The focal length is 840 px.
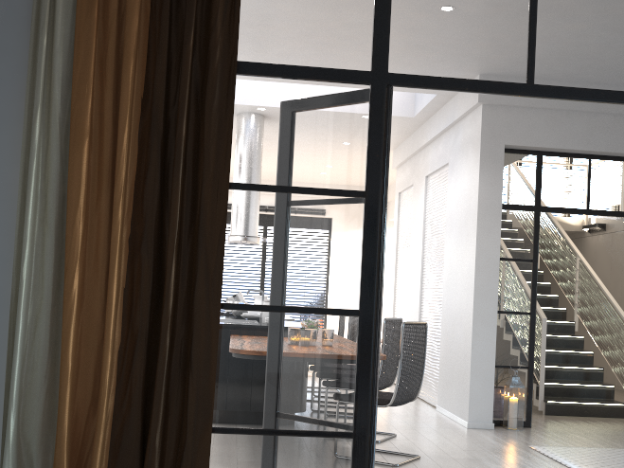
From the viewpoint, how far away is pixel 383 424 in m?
7.77

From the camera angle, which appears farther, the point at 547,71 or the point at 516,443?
the point at 516,443

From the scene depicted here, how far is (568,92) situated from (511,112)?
14.5ft

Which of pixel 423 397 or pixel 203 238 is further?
pixel 423 397

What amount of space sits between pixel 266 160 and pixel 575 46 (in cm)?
148

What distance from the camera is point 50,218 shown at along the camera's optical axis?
3.22m

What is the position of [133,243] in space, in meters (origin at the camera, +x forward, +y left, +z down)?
(3.24, 0.69, 0.04)

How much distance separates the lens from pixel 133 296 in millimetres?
3215

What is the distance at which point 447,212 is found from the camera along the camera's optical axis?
9.13 meters

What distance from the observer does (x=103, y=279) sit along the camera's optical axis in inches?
127

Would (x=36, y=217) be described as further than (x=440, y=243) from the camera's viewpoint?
No

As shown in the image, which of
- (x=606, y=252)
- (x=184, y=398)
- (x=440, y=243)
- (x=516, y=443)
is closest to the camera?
(x=184, y=398)

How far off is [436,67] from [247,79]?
0.83m

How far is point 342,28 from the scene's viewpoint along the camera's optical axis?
369 cm

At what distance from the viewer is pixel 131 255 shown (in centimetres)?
324

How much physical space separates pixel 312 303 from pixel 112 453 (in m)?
1.02

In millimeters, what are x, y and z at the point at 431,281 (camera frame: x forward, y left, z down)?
(9783, -1394, 560)

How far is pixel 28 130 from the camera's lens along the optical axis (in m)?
3.27

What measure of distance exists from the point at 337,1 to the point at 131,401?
1.90 metres

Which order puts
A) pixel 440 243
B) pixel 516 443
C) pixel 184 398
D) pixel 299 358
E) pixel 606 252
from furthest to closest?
pixel 606 252, pixel 440 243, pixel 516 443, pixel 299 358, pixel 184 398

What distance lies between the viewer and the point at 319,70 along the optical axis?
365 cm

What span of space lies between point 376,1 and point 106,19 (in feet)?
3.82

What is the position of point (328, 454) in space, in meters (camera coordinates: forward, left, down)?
(3.55, -0.07, 0.94)
